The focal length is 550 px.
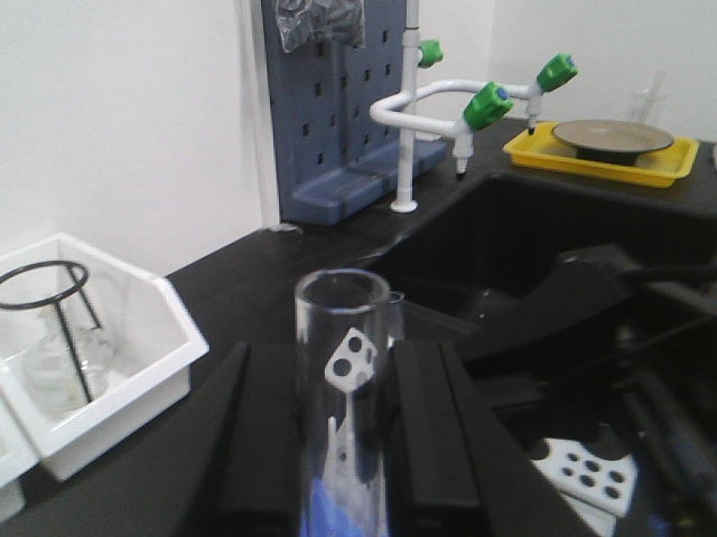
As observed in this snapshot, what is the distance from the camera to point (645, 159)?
3.668 feet

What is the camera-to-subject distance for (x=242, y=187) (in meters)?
0.829

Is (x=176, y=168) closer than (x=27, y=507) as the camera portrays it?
No

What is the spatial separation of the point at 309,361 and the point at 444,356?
26mm

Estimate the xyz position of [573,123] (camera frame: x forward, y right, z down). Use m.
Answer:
(1.239, 0.497, -0.277)

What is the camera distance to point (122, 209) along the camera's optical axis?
2.211 feet

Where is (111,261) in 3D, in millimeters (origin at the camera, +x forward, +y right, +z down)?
(557, -237, 13)

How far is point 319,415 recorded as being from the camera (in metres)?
0.106

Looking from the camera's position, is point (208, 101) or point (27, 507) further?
point (208, 101)

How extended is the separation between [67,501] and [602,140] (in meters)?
1.270

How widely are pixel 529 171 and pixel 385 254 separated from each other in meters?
0.433

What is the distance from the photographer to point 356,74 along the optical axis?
3.090 feet

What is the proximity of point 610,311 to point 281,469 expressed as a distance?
17.4 centimetres

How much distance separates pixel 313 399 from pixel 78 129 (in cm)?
59.8

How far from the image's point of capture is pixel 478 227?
3.434 feet

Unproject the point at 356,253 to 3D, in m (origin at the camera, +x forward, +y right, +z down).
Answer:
(0.797, 0.012, 0.008)

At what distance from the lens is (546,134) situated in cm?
124.6

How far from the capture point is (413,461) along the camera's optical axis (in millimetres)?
82

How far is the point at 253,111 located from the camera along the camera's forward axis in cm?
80.4

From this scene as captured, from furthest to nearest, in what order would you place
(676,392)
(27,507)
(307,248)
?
(307,248) → (27,507) → (676,392)

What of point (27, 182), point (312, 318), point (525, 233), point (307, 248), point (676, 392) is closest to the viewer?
point (312, 318)

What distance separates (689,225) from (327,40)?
61.4cm
